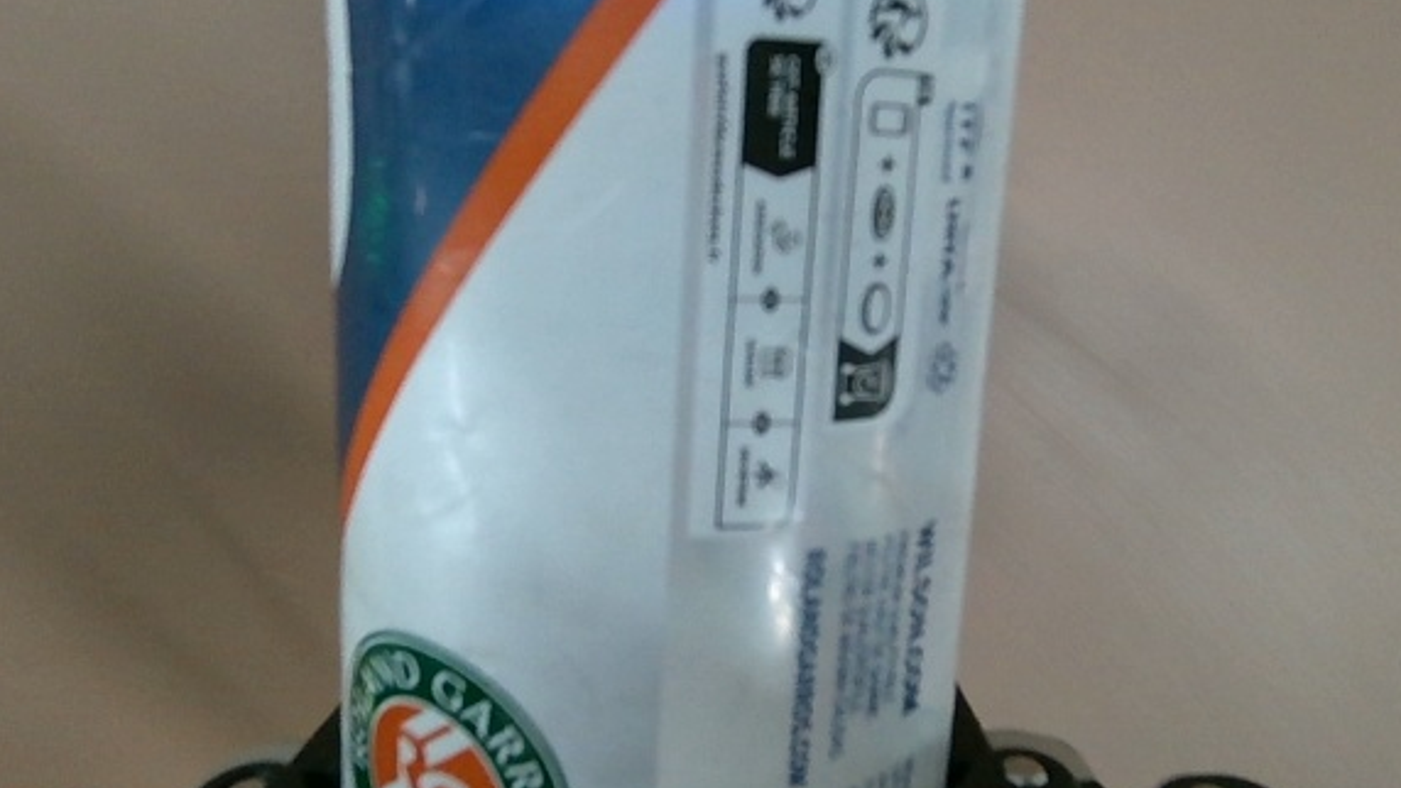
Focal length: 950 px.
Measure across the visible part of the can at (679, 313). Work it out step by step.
Physical size ~ 6.2 cm
Endpoints: (339, 313), (988, 313)
Size in the image = 988 - 339 = 649 px
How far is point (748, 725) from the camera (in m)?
0.084
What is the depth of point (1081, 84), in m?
0.235
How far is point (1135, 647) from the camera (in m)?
0.247
